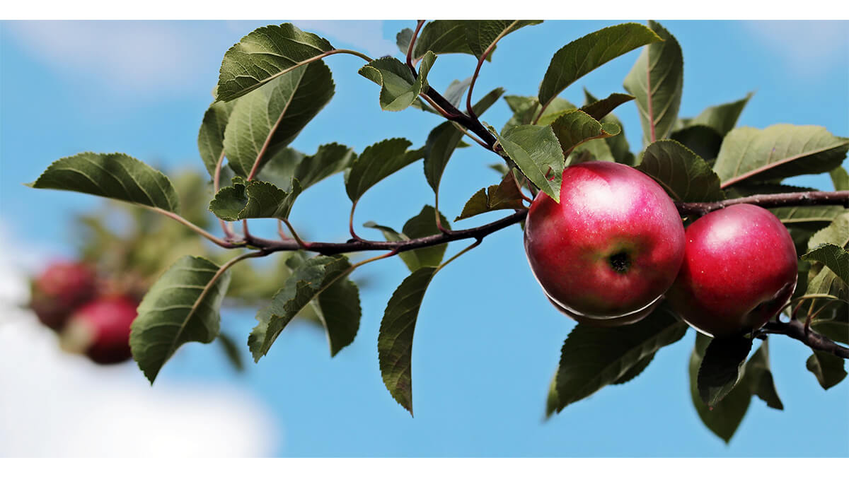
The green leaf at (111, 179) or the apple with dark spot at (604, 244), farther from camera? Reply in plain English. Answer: Between the green leaf at (111, 179) and the apple with dark spot at (604, 244), the more distant from the lens is the green leaf.
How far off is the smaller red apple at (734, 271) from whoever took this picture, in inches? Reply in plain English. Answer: Relative to the camera, the smaller red apple at (734, 271) sits at a depth of 19.2 inches.
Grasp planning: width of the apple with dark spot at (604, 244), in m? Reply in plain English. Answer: The real-world width of the apple with dark spot at (604, 244) is close to 0.072 meters.
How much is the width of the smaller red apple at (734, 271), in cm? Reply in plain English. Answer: To fit around the smaller red apple at (734, 271), the fingers should spread 6.2 centimeters.
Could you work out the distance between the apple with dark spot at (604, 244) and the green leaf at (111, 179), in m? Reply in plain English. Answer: Measured in 3D, the distance from the apple with dark spot at (604, 244) to the green leaf at (111, 179) is 0.259 meters.
